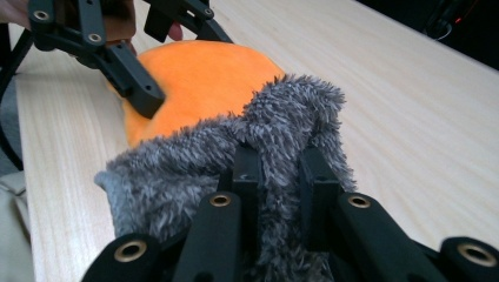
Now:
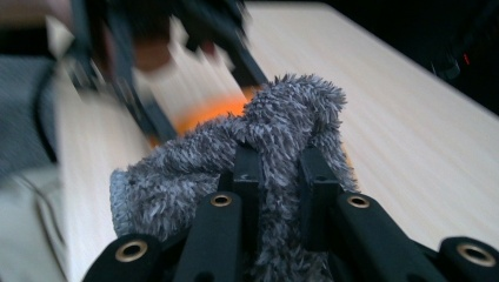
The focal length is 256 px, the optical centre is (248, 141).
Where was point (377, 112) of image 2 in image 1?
[363, 77]
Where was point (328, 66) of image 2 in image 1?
[310, 35]
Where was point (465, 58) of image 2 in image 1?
[457, 19]
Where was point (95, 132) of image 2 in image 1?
[61, 122]
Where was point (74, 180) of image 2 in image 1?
[39, 173]
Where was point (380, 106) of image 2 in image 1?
[366, 70]
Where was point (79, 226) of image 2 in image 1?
[46, 220]
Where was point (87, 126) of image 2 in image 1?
[52, 117]
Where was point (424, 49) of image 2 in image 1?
[414, 15]
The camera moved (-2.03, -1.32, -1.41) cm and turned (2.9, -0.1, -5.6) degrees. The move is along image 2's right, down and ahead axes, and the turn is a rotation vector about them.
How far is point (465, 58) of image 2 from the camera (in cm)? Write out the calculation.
In image 1: (457, 19)
Lens distortion: small
Without the rotation = (457, 19) rotated by (-2.9, 0.1, 5.6) degrees = (464, 55)
Parallax in y = 55 - 58 = -3 px, too small to triangulate
Depth ≈ 157.6 cm
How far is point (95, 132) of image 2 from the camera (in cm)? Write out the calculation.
In image 1: (61, 122)
Lens distortion: small
Without the rotation = (61, 122) rotated by (-2.9, 0.1, 5.6) degrees = (65, 117)
Parallax in x = 65 - 95 = -30 px
Pixels from centre = 65 - 248 = -183 px
Depth = (focal length * move right - pixels from centre * move ahead) / parallax = (256 * (-2.03) - (-183) * (-1.41)) / (-30) = (-519.68 - 258.03) / (-30) = -777.71 / (-30) = 25.9 cm
